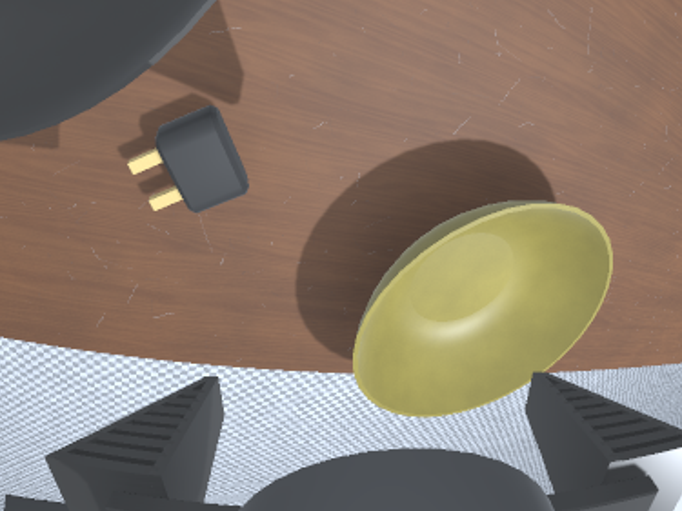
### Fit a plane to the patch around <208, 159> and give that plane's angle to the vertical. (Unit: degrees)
Roughly 90°

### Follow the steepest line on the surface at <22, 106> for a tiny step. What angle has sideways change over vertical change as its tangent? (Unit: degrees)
Roughly 17°

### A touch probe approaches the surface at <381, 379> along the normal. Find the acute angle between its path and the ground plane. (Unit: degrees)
Roughly 31°

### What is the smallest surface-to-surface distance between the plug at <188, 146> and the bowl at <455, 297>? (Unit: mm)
Roughly 82 millimeters

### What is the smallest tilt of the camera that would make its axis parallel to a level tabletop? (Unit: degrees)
Roughly 50°

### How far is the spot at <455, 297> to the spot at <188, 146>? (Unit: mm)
Roughly 209 millimeters

